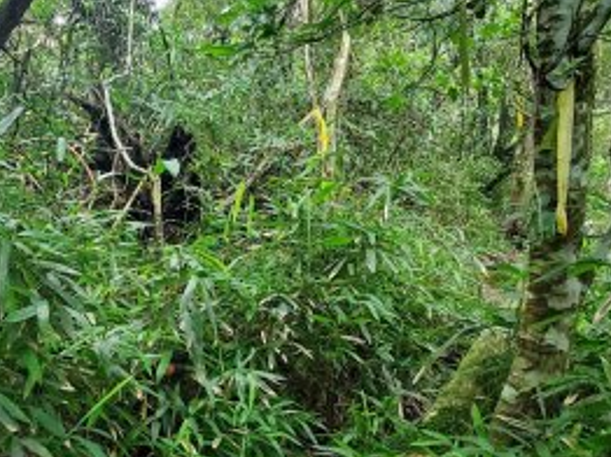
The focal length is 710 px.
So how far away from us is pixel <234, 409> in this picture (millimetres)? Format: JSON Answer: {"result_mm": 1738}
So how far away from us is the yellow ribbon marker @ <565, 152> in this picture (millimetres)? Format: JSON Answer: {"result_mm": 1300}
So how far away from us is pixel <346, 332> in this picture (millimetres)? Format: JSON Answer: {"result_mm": 2104}
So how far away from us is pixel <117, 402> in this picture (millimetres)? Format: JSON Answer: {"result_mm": 1652}
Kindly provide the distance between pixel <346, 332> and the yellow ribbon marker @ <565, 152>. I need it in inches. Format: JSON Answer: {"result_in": 37.1}
